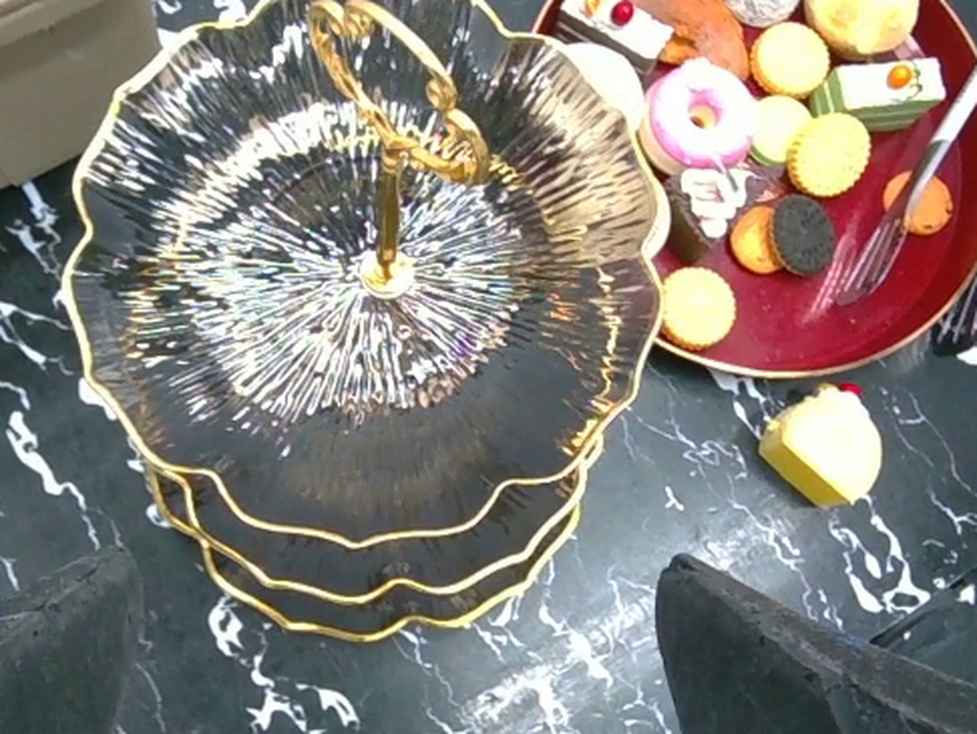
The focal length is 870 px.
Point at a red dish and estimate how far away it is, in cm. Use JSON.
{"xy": [795, 338], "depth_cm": 52.3}
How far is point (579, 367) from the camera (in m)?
0.245
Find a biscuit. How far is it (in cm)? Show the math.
Pixel: (835, 145)
Edge pixels: (810, 193), (849, 116)
Size in the image = sqrt((849 - 810)^2 + (193 - 116)^2) = 86 px
Physical size ≈ 4.9 cm
Depth = focal length * physical size / size in the image = 870 * 4.9 / 86 = 49.6 cm
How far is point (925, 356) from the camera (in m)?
0.533
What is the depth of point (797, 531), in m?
0.513
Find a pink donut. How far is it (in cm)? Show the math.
Pixel: (698, 125)
Edge pixels: (646, 116), (754, 116)
Size in the image = 754 - 646 = 108 px
Physical size ≈ 6.5 cm
Depth = focal length * physical size / size in the image = 870 * 6.5 / 108 = 52.4 cm
